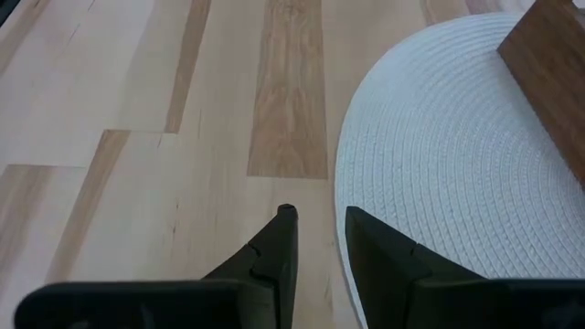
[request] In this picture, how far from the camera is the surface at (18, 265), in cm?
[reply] Roughly 13 cm from the viewpoint.
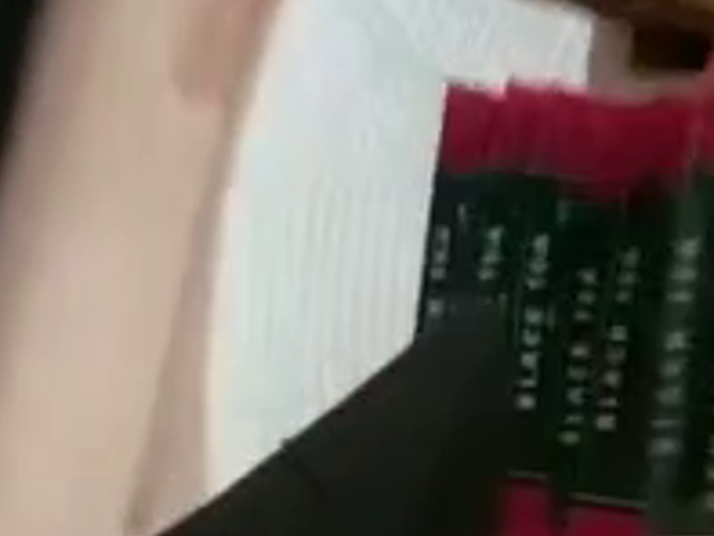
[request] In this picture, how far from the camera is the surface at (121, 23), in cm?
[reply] Roughly 37 cm from the viewpoint.
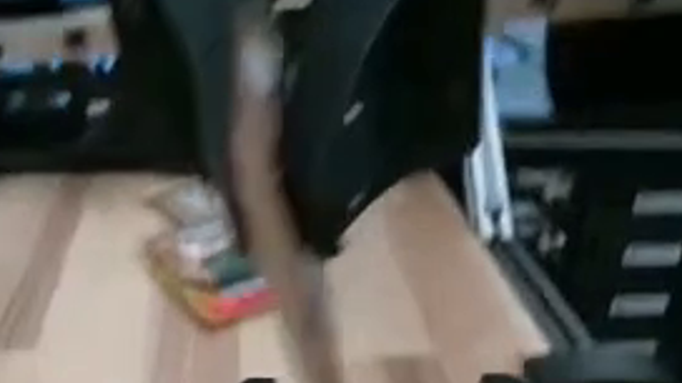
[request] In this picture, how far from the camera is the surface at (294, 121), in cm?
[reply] Roughly 14 cm from the viewpoint.
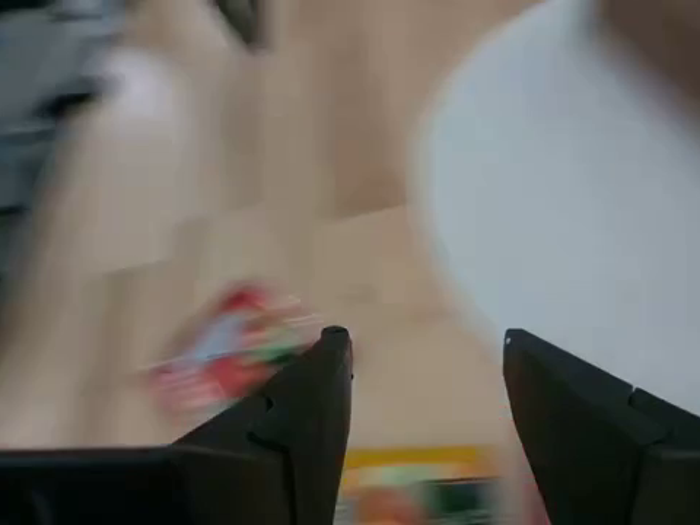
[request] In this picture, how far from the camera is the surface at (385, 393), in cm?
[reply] Roughly 18 cm from the viewpoint.
